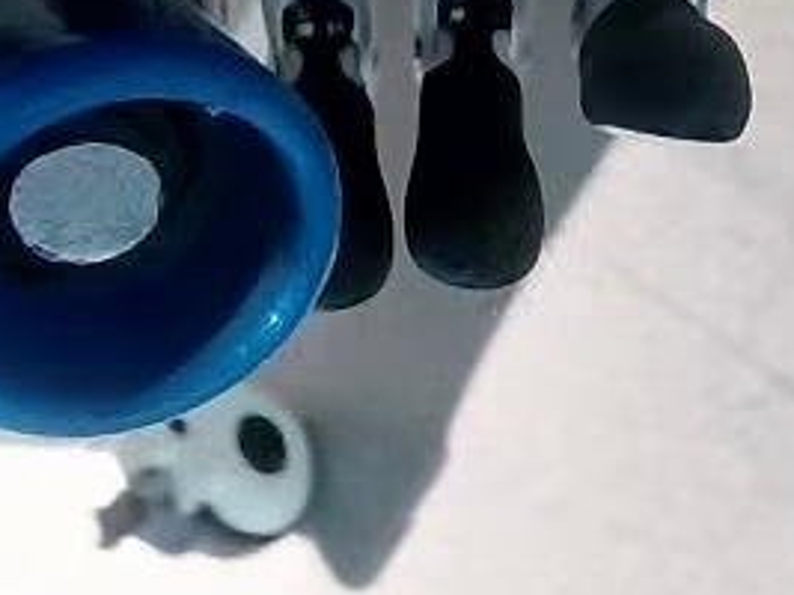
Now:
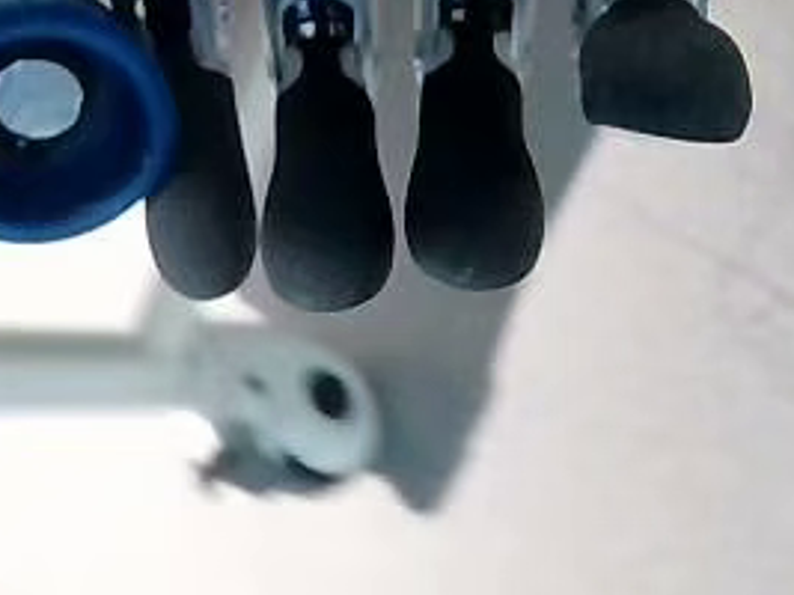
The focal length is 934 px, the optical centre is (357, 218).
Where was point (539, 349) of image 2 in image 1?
[501, 413]
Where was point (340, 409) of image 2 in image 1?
[273, 463]
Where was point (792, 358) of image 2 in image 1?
[787, 452]
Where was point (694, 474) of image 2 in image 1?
[664, 573]
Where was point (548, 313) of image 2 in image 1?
[515, 374]
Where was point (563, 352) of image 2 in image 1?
[528, 419]
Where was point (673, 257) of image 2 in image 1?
[661, 325]
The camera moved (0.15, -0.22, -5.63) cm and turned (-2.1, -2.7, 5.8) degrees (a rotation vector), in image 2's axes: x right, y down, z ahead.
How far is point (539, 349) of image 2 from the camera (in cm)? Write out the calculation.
In image 1: (501, 413)
Lens distortion: small
Without the rotation = (501, 413) rotated by (2.1, 2.7, -5.8) degrees = (563, 361)
Shift in x = 563 - 539 = 24 px
Pixels from centre = 563 - 357 = 206 px
Depth = (focal length * move right - pixels from centre * move ahead) / shift = (934 * 0.15 - 206 * (-5.63)) / 24 = (140.1 - (-1159.78)) / 24 = 1299.88 / 24 = 54.2 cm
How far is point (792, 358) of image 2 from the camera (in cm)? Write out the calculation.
In image 1: (787, 452)
Lens distortion: small
Without the rotation = (787, 452) rotated by (2.1, 2.7, -5.8) degrees = (858, 374)
Shift in x = 858 - 792 = 66 px
Pixels from centre = 858 - 357 = 501 px
Depth = (focal length * move right - pixels from centre * move ahead) / shift = (934 * 0.15 - 501 * (-5.63)) / 66 = (140.1 - (-2820.63)) / 66 = 2960.73 / 66 = 44.9 cm
